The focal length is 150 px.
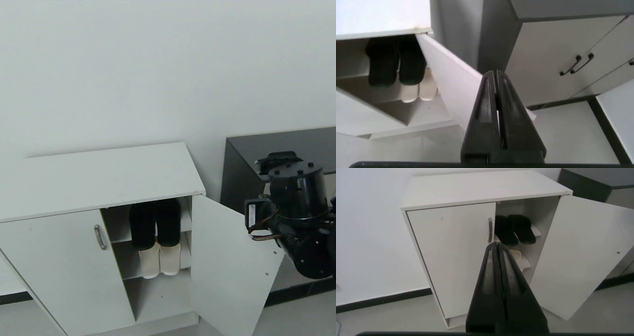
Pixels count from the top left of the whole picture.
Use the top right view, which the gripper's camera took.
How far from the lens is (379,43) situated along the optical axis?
491 millimetres

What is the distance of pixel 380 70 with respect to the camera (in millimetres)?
465

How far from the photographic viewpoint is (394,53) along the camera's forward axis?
19.47 inches

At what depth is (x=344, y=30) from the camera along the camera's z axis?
29.7 centimetres

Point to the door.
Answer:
(452,80)

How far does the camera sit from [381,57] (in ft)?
1.587
